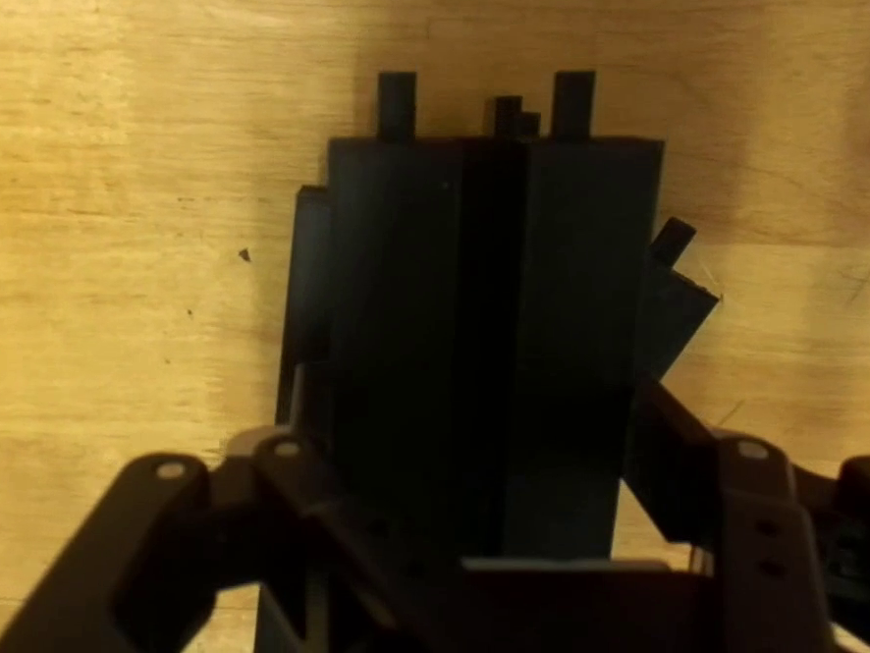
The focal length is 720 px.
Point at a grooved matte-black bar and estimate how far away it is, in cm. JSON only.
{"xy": [592, 194], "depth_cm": 14.0}
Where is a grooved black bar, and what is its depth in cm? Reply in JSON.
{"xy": [570, 111], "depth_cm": 14.6}
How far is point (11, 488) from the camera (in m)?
0.268
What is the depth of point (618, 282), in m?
0.145
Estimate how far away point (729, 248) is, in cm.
23.2
